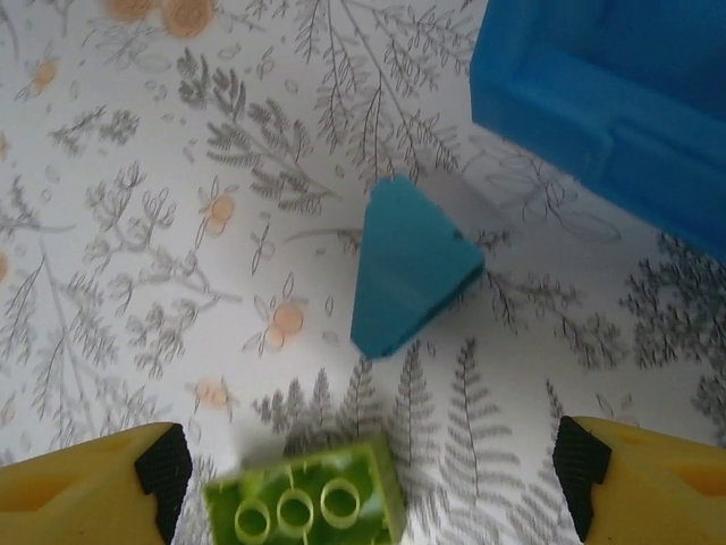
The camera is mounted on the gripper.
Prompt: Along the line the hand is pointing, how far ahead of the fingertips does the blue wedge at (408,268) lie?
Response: The blue wedge at (408,268) is 2.1 in ahead.

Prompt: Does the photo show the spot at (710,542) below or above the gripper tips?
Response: In the photo, the spot at (710,542) is below the gripper tips.

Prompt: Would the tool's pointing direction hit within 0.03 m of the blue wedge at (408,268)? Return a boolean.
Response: True

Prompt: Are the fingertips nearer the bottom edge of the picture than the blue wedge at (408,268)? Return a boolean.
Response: True.

